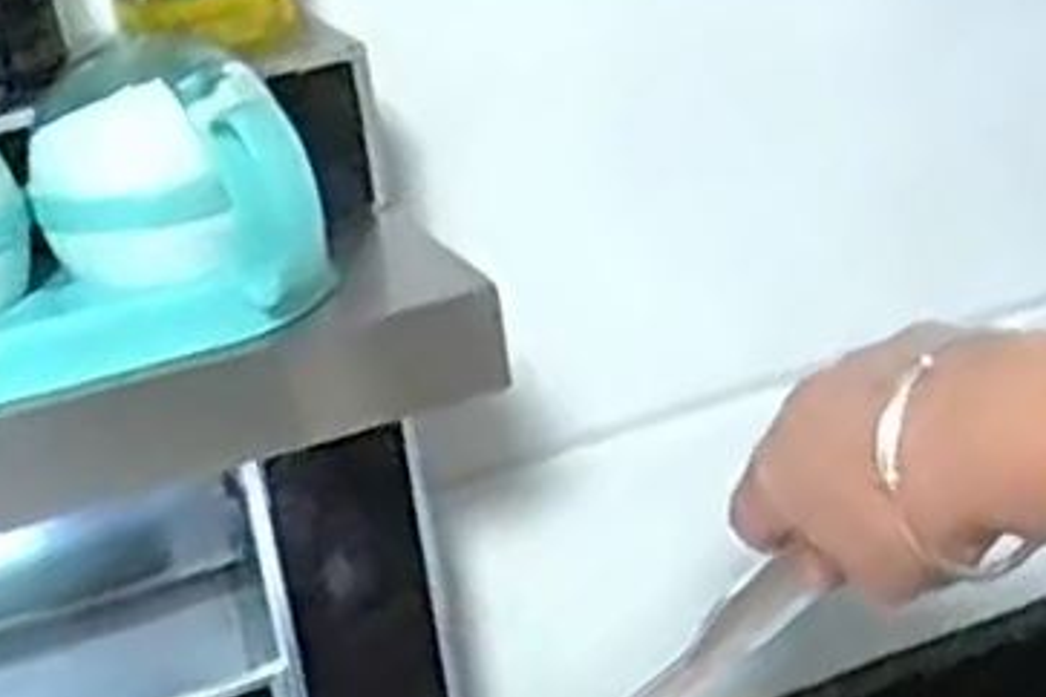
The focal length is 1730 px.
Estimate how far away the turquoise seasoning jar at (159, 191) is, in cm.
55.9
